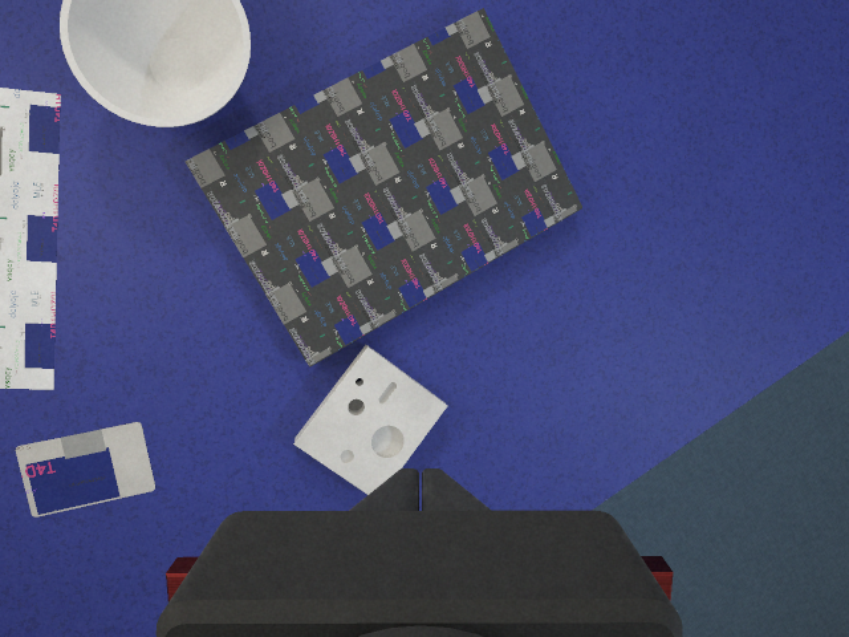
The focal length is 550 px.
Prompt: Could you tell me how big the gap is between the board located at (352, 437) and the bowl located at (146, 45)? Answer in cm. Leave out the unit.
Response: 19.1

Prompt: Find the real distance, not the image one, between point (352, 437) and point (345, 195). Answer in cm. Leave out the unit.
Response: 18.2

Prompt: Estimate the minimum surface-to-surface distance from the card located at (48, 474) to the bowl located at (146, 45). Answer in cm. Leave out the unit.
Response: 21.2

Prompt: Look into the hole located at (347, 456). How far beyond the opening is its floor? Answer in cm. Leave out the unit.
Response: 0.3

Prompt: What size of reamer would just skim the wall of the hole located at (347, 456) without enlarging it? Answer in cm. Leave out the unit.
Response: 1.0

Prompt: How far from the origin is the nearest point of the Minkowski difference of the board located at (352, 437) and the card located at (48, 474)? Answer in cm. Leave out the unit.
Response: 10.7

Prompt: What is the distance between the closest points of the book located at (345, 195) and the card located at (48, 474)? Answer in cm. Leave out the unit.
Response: 12.9

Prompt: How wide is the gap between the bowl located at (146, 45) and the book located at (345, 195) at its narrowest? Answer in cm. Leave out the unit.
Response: 2.1

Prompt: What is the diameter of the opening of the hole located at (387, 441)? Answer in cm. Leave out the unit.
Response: 2.6

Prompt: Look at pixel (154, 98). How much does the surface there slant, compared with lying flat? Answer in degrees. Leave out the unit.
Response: 48

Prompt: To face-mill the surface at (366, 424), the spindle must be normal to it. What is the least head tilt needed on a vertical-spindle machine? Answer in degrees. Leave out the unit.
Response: 0

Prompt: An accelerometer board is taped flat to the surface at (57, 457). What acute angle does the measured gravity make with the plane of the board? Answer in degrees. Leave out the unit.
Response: 90

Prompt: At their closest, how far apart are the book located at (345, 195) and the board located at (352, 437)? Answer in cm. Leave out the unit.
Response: 0.9

